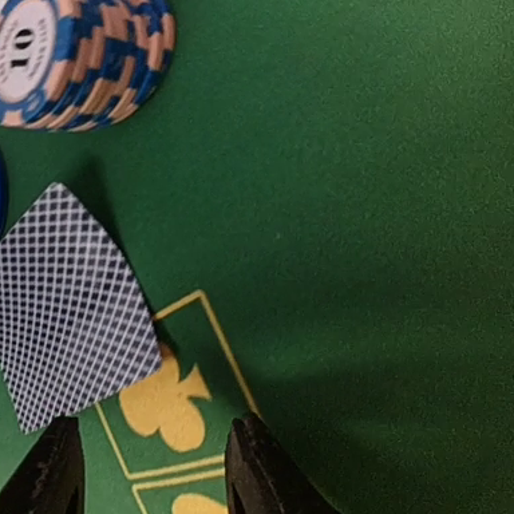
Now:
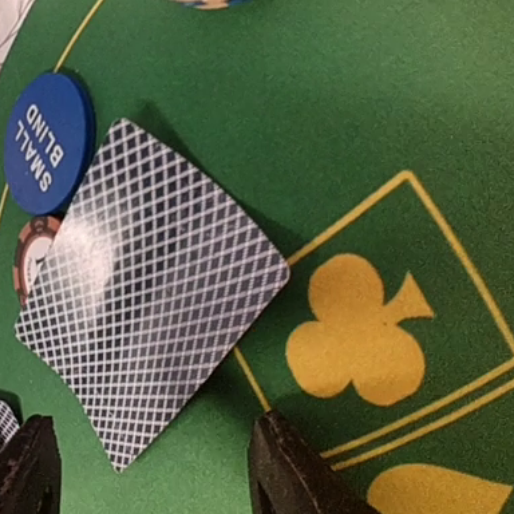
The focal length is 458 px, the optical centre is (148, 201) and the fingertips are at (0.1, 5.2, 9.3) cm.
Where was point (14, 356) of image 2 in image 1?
out of view
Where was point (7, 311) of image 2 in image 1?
out of view
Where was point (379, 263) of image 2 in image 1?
[177, 352]
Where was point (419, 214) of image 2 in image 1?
[205, 325]
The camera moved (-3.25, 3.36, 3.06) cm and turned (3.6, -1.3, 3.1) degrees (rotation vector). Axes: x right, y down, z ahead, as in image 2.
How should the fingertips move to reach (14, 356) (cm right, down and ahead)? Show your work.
Match in image 1: out of view, so can't triangulate
Depth by eye ≈ 16.5 cm
Right of the camera ≈ -5.2 cm
Down from the camera ≈ 6.0 cm
From the fingertips = (right, down, depth) - fingertips = (-5.2, 6.0, 16.5) - (0.1, 5.2, 9.3) = (-5.3, 0.8, 7.2) cm
Is that point where the fingertips would close? no
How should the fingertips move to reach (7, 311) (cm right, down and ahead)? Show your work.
Match in image 1: out of view, so can't triangulate
Depth by eye ≈ 16.8 cm
Right of the camera ≈ -5.5 cm
Down from the camera ≈ 4.3 cm
From the fingertips = (right, down, depth) - fingertips = (-5.5, 4.3, 16.8) - (0.1, 5.2, 9.3) = (-5.6, -0.9, 7.5) cm
Is that point where the fingertips would close? no
